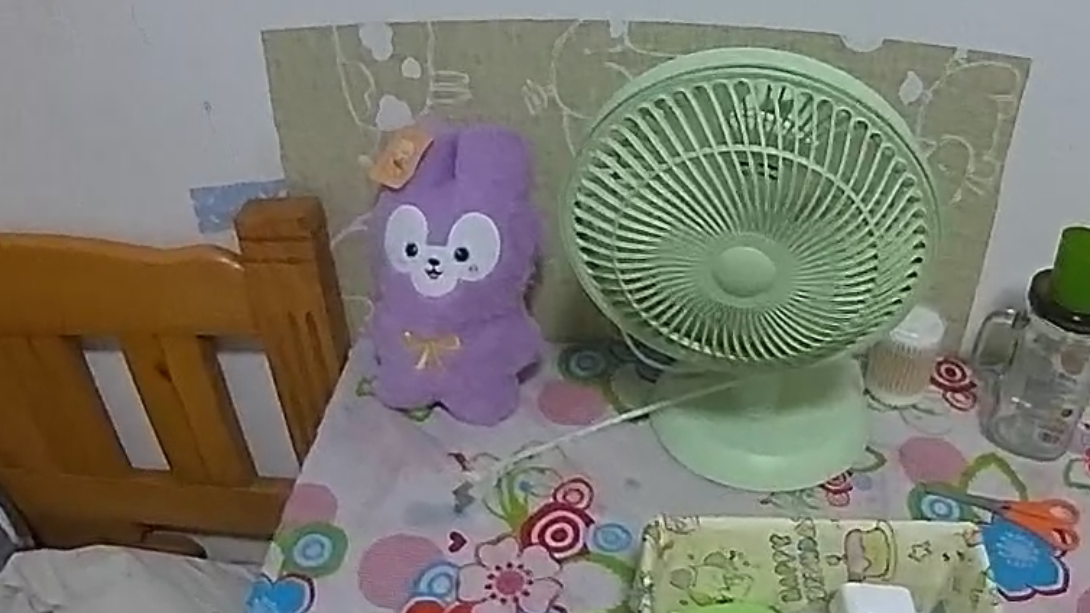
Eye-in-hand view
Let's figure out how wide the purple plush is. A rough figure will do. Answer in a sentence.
That'd be about 0.12 m.
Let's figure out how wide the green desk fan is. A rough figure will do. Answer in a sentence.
That'd be about 0.21 m.
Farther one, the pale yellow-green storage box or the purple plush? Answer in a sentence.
I think the purple plush.
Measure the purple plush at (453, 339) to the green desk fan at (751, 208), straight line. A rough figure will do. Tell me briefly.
Around 0.28 m, point to point.
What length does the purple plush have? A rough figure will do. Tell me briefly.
0.22 m, roughly.
